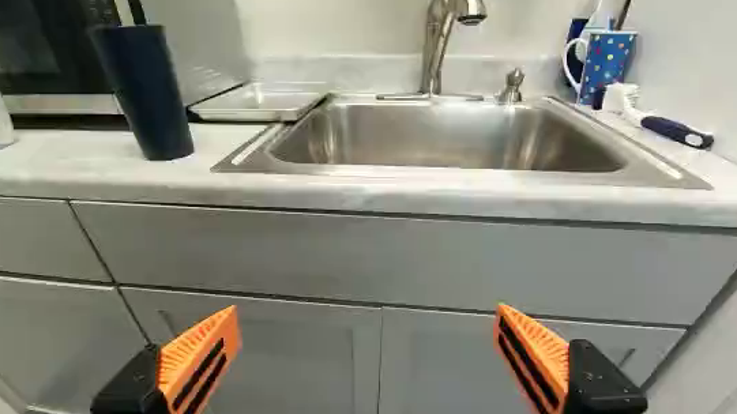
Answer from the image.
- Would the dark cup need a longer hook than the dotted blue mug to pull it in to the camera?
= no
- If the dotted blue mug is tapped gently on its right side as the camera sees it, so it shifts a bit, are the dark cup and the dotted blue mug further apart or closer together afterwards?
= closer together
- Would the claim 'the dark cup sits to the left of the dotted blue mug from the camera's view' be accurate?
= yes
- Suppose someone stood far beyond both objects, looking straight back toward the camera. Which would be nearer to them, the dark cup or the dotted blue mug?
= the dotted blue mug
